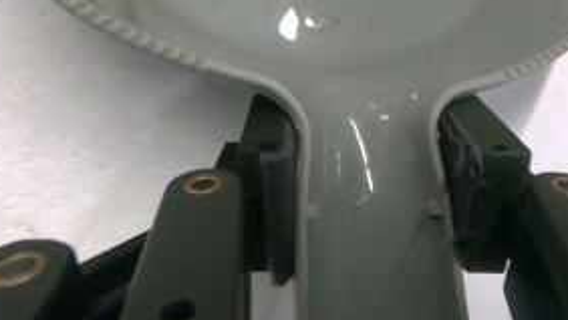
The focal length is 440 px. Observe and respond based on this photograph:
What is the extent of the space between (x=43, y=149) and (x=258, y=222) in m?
0.063

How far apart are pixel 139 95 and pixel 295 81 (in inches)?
1.68

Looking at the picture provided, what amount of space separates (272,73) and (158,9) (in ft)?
0.111

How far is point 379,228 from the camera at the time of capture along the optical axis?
3.23 inches

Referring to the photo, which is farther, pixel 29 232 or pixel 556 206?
pixel 29 232

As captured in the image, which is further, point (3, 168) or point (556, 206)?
point (3, 168)

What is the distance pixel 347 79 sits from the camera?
0.345 ft

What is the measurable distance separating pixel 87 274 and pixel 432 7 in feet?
0.354

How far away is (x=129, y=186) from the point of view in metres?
0.113

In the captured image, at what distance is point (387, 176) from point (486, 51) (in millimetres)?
47

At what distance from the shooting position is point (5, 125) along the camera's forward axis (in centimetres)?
11.3

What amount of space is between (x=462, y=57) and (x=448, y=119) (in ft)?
0.096

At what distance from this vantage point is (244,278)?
63mm

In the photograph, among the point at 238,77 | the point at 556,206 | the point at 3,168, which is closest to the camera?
the point at 556,206

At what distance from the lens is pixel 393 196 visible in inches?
3.33

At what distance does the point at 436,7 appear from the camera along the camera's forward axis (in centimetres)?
12.2

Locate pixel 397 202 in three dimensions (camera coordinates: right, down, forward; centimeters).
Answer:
(2.2, 0.8, 8.4)

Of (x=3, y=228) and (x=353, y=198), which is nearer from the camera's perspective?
(x=353, y=198)

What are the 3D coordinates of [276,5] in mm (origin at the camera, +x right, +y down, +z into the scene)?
(-2, -41, 116)

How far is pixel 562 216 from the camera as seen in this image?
0.065 m

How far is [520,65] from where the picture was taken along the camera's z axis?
9.2 centimetres

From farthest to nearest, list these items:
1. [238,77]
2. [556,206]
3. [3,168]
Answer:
[3,168] > [238,77] > [556,206]

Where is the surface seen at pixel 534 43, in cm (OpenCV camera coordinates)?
(6.0, -2.8, 9.8)
